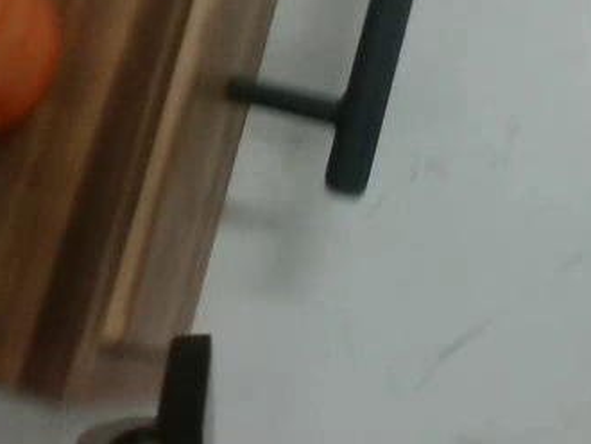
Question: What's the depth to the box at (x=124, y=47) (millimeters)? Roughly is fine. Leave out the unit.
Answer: 309

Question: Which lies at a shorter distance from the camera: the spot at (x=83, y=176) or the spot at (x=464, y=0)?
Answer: spot at (x=83, y=176)

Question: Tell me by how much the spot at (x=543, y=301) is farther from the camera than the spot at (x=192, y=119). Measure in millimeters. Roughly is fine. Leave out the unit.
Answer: 99

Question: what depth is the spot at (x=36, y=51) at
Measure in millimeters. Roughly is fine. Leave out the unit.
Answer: 288

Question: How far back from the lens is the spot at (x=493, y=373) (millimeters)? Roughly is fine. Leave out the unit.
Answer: 420

